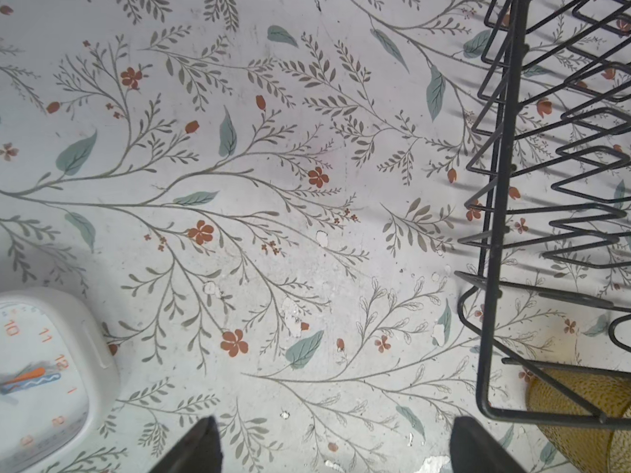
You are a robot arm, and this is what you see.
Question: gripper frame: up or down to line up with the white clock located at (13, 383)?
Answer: down

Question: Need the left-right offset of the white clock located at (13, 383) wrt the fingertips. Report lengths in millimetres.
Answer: left: 178

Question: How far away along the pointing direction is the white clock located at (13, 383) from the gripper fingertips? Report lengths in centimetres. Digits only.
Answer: 6.2

